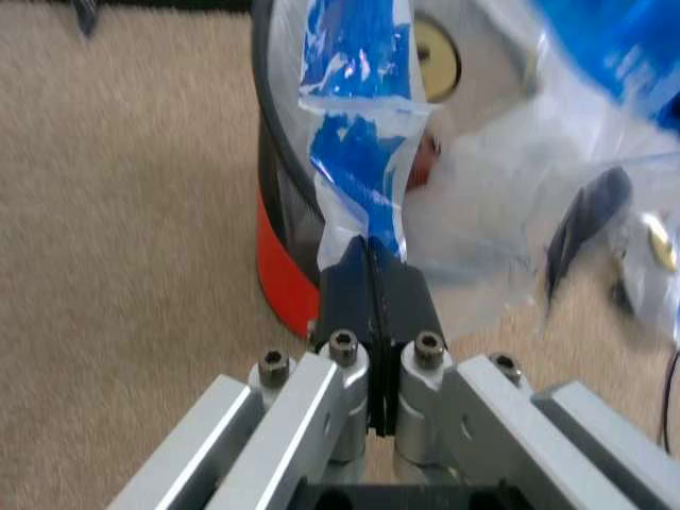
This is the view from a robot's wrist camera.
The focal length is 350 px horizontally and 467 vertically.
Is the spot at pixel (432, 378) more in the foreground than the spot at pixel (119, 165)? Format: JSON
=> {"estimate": true}
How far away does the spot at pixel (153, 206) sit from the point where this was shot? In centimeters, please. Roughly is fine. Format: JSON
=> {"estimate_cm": 42}
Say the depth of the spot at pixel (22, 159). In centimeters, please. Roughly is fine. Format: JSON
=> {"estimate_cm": 39}
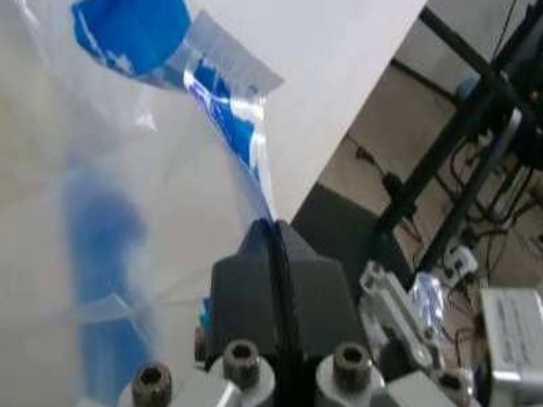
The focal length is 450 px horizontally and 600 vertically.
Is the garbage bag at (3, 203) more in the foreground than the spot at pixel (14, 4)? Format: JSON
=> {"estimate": false}
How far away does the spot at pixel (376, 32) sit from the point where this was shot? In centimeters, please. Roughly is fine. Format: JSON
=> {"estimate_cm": 59}
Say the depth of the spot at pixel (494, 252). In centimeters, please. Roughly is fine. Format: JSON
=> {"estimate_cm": 254}
